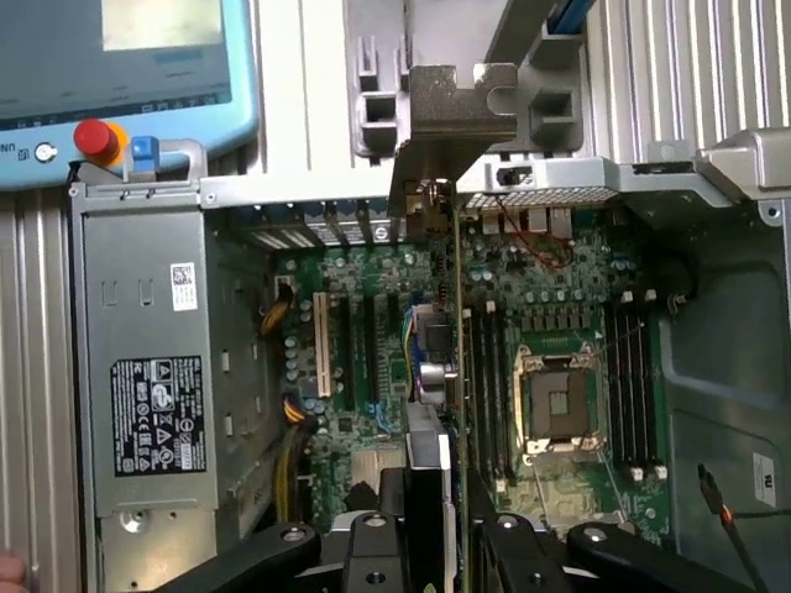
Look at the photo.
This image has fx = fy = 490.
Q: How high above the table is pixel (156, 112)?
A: Its height is 4.4 cm.
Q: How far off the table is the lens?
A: It's 43.0 cm up.
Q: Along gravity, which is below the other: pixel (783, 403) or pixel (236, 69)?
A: It's pixel (236, 69).
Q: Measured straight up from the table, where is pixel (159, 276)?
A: It's 16.6 cm up.
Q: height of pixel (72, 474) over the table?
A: Its height is 0.0 cm.
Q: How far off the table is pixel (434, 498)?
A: Its height is 31.2 cm.
